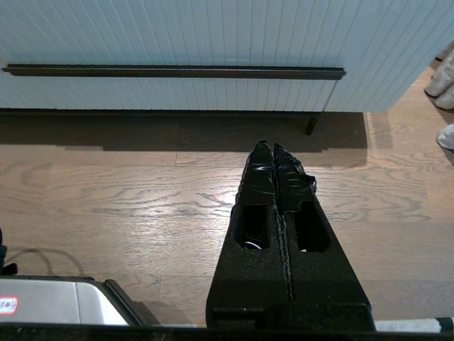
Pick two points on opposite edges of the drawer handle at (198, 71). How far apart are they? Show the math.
Actual size ≈ 60.3 cm
Edge pixels: (2, 69), (345, 74)
Size in the image = √((345 − 2)² + (74 − 69)²) = 343 px
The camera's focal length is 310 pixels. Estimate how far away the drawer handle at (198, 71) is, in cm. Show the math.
Depth = focal length × actual size / size in the image = 310 × 60.3 / 343 = 54.5 cm
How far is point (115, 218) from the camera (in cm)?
71.5
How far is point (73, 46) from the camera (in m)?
0.491
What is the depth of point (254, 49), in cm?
49.9
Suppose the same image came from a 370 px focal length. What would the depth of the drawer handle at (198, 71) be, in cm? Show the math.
Depth = focal length × actual size / size in the image = 370 × 60.3 / 343 = 65.0 cm
